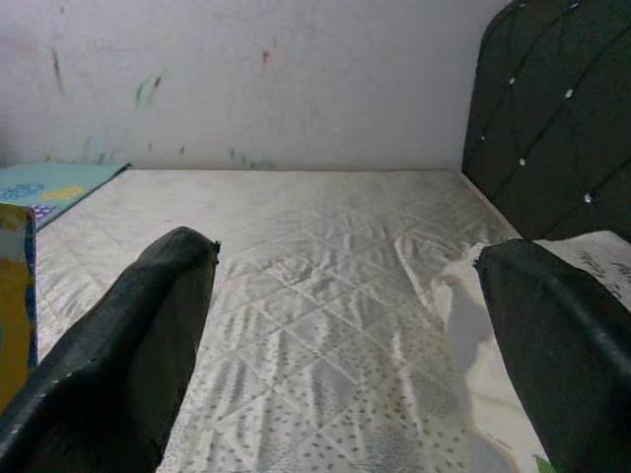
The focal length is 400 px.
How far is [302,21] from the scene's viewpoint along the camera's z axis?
4.283ft

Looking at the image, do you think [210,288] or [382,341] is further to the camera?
[382,341]

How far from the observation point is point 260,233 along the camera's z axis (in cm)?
105.3

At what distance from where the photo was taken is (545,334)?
7.5 centimetres

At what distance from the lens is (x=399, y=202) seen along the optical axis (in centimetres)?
122.2

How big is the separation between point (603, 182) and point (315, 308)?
58.7 centimetres

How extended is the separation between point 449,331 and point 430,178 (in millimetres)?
832

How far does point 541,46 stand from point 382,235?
578 millimetres

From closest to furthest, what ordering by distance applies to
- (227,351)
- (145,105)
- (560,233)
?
(227,351), (560,233), (145,105)

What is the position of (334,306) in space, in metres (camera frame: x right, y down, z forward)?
(0.038, 0.143, 0.781)

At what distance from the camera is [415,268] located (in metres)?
0.91

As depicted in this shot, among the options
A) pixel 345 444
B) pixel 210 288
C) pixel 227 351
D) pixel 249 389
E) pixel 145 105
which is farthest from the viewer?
pixel 145 105

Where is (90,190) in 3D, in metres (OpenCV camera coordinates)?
(-0.736, -0.140, 1.312)

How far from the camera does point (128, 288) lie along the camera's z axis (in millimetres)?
68

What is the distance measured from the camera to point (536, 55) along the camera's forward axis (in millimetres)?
957

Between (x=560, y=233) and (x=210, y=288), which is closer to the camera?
(x=210, y=288)

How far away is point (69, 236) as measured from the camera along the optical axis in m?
1.05

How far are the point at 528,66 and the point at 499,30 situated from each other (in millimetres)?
252

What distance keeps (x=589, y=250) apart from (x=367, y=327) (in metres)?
0.39

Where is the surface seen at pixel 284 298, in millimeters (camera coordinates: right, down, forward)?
(-62, 130, 805)

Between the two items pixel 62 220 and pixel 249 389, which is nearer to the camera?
pixel 249 389

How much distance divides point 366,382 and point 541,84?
796mm

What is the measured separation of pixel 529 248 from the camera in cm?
9.0
